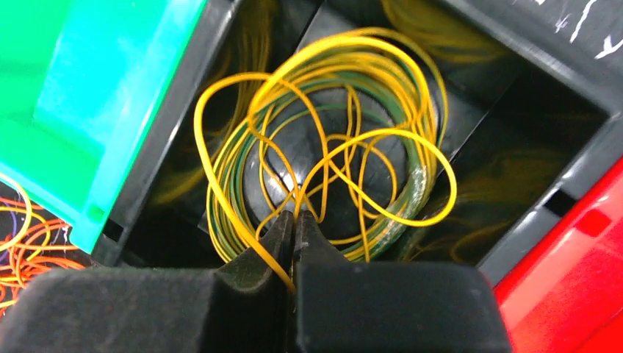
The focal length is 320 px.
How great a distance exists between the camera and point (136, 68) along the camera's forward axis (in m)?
0.177

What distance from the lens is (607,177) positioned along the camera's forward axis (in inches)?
3.35

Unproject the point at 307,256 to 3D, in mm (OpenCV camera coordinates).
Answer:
(-1, 21, 88)

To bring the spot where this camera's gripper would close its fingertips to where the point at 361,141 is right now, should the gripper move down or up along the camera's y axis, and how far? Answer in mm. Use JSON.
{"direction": "up", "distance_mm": 37}

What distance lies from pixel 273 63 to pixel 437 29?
7.3 cm

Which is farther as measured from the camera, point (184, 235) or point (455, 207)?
point (184, 235)

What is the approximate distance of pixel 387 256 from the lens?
168 mm

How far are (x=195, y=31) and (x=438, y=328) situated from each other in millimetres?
95

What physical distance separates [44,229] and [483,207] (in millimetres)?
259

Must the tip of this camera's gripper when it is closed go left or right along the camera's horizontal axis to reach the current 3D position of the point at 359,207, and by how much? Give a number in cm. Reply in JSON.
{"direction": "right", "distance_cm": 3.3}

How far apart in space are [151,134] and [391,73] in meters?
0.102

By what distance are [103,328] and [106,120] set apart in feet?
0.636

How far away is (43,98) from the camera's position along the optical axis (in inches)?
7.41

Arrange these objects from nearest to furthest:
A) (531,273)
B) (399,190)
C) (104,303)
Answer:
1. (104,303)
2. (531,273)
3. (399,190)

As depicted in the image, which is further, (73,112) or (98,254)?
(73,112)

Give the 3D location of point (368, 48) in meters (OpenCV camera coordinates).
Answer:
(0.025, -0.058, 0.140)

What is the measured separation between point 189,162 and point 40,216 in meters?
0.159

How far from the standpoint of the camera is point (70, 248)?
21.0 cm

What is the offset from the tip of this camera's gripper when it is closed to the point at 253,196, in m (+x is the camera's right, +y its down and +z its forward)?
(-0.025, -0.008, 0.030)

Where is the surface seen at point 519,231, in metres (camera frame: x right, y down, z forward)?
(0.061, 0.015, 0.093)

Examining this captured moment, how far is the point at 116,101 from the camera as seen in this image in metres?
0.183

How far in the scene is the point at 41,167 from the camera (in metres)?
0.167

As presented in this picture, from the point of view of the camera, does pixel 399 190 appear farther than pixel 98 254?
Yes

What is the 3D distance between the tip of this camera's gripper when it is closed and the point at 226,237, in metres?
0.041

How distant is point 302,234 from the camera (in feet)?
0.350

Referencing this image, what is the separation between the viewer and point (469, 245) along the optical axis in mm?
108

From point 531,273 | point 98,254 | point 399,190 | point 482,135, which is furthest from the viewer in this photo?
point 399,190
